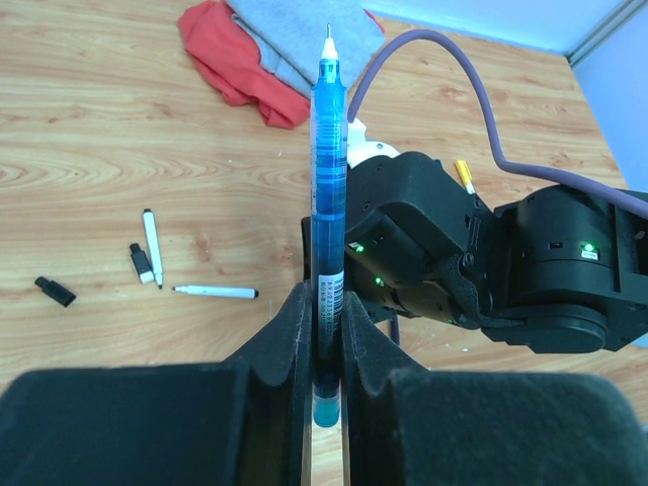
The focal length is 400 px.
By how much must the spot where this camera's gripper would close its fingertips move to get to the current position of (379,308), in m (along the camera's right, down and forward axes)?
(0.041, 0.032, 0.174)

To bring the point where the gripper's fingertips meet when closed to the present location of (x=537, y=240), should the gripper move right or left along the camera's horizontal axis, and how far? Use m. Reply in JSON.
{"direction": "right", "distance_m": 0.105}

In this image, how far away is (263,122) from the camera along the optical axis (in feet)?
1.67

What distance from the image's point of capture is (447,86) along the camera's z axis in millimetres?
669

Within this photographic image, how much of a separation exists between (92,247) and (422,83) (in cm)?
54.1

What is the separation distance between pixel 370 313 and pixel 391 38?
531mm

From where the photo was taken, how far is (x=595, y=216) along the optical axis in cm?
19.4

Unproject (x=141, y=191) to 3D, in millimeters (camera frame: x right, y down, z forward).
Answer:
(-202, -59, 421)

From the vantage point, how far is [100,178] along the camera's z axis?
0.41 m

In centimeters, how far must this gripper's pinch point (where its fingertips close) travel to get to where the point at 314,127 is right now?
7.1

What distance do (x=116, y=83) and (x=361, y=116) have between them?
0.32 m

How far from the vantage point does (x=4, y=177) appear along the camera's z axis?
380 millimetres

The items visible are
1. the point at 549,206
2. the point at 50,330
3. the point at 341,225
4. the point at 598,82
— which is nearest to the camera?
the point at 341,225

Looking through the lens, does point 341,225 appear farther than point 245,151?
No

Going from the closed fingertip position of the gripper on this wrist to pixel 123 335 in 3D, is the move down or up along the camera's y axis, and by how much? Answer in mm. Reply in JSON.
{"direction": "down", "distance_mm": 64}

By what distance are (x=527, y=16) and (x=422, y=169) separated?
0.79 meters

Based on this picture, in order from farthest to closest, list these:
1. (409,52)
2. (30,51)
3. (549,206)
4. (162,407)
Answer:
(409,52), (30,51), (549,206), (162,407)

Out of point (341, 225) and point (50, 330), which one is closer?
point (341, 225)

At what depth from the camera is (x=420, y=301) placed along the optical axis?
0.24 m

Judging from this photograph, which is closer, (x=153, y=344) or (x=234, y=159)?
(x=153, y=344)

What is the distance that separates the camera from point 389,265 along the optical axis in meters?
0.22

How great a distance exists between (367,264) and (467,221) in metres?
0.06

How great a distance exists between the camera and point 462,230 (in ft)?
0.67

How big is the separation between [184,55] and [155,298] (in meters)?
0.32

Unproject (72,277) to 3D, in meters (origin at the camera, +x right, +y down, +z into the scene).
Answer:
(-0.242, 0.029, 0.368)

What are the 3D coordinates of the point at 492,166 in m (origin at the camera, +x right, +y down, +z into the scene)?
(0.261, -0.129, 0.632)

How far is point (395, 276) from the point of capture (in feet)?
0.73
